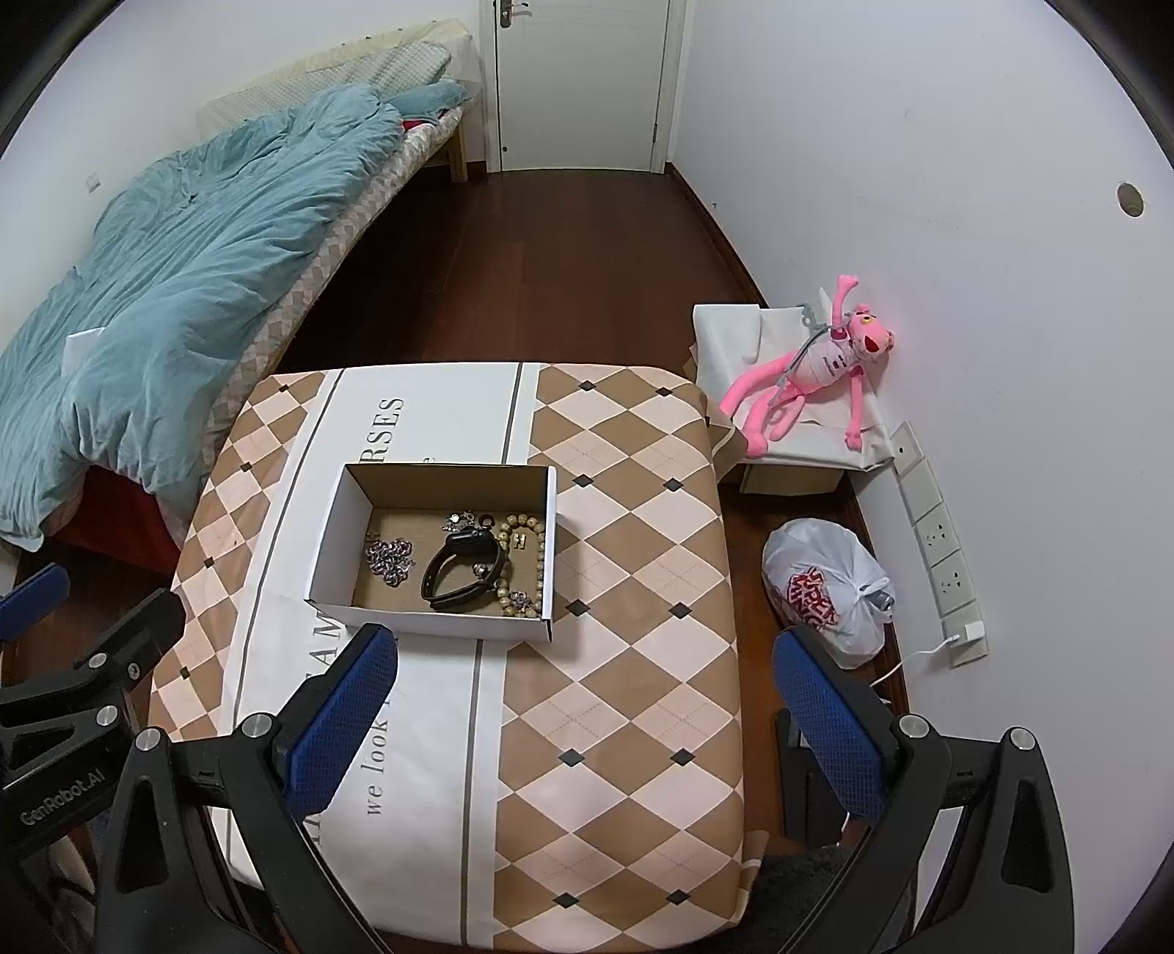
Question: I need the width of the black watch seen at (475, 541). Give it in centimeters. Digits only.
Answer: 7.4

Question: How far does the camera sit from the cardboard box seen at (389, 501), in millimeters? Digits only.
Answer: 382

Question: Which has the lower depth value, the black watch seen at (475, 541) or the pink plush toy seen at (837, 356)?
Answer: black watch

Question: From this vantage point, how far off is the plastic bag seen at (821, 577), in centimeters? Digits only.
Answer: 66.5

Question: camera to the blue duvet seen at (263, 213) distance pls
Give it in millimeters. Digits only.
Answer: 539

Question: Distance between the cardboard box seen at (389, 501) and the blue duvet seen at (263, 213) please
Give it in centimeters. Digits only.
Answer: 67.6

